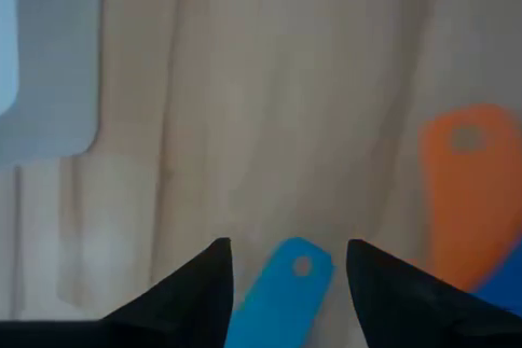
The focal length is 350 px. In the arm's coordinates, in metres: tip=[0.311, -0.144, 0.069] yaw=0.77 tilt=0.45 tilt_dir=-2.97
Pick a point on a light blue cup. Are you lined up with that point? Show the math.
Light blue cup: at (278, 307)
Spot straight below the gripper: (339, 221)
Gap right in the image ≈ -0.022 m
Gap up in the image ≈ -0.037 m
Image right, in the arm's axes = (cos(yaw), sin(yaw)) = (cos(0.77), sin(0.77)) = (0.718, 0.696)
Image up, in the arm's axes = (-sin(yaw), cos(yaw)) = (-0.696, 0.718)
Move = gap right × image right + gap up × image up = -0.022 × (0.718, 0.696) + (-0.037) × (-0.696, 0.718) = (0.010, -0.042) m
Target = tip + move = (0.311, -0.144) + (0.010, -0.042) = (0.321, -0.186) m
Length of the move = √(0.010² + (-0.042)²) = 0.043 m
Lined up (within 0.02 m)? 0.043 ≥ 0.02, so no
